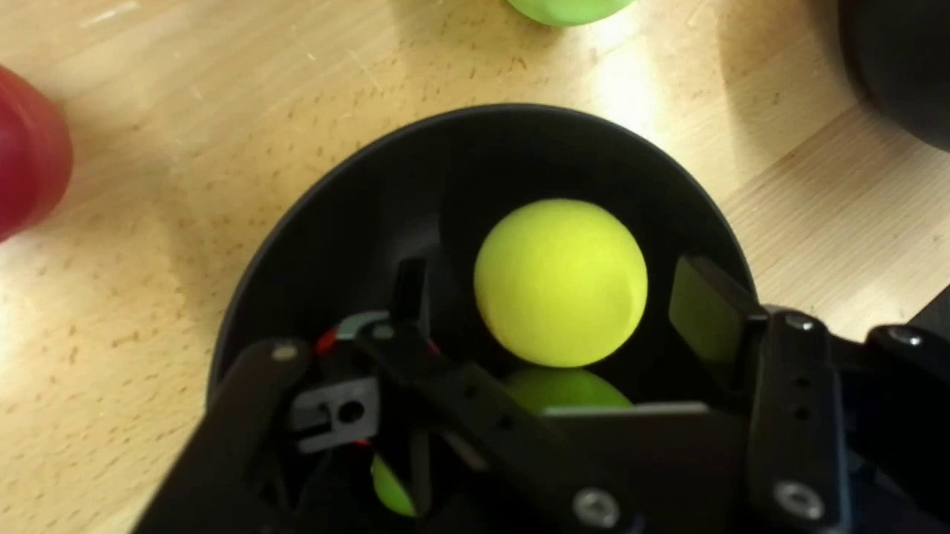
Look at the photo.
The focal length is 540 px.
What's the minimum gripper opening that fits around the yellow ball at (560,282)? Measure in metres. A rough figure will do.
0.06 m
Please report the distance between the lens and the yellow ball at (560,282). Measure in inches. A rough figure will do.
7 in
